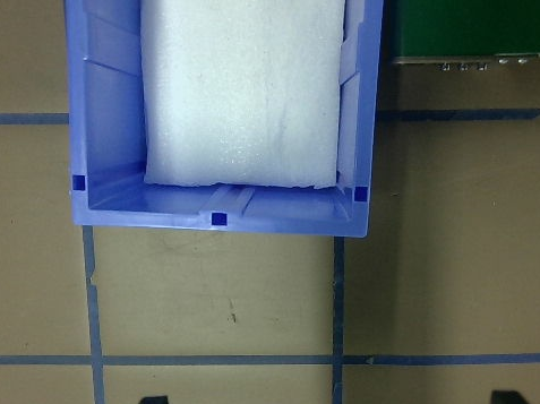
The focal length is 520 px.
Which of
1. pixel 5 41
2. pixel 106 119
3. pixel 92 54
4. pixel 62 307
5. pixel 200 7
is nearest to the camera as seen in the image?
pixel 92 54

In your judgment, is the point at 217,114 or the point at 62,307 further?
the point at 62,307

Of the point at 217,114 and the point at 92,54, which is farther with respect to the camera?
the point at 217,114

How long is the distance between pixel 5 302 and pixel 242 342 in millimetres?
238

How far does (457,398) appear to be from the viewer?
52.0cm

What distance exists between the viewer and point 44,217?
0.508m

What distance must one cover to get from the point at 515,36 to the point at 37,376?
53.8 centimetres

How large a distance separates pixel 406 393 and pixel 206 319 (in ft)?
0.708

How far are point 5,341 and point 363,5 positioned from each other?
0.462m

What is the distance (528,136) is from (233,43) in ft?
0.917

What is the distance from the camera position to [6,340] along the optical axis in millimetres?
529

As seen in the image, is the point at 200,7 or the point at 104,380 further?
the point at 104,380

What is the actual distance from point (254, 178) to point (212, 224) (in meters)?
0.109

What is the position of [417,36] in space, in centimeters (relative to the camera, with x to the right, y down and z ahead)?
(11.2, -12.6, 39.9)

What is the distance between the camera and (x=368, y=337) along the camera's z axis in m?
0.513

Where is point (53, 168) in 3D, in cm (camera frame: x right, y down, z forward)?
(-20.3, -3.2, 50.0)

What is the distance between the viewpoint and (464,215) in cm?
49.1

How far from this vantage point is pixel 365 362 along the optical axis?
0.518 m

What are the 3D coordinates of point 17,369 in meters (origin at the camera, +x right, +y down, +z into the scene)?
(-0.256, 0.170, 0.534)

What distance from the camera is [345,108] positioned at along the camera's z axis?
0.417 meters

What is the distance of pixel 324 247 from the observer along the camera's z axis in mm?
501

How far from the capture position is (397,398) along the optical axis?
522 mm

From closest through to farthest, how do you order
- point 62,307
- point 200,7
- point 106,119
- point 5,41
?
point 106,119, point 200,7, point 5,41, point 62,307
